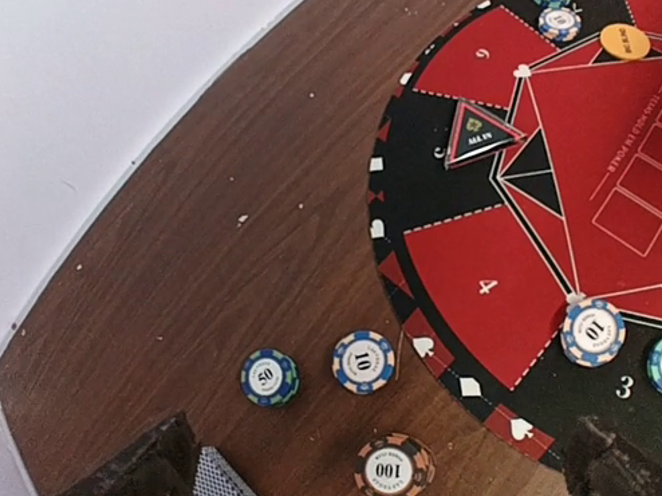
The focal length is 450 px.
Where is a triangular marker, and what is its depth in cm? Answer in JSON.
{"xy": [481, 132], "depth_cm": 35.1}
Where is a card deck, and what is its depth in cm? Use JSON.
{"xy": [232, 491], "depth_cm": 25.6}
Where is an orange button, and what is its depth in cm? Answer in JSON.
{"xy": [625, 42], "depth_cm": 35.3}
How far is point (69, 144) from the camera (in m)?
0.41
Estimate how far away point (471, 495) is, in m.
0.24
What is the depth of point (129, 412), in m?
0.32
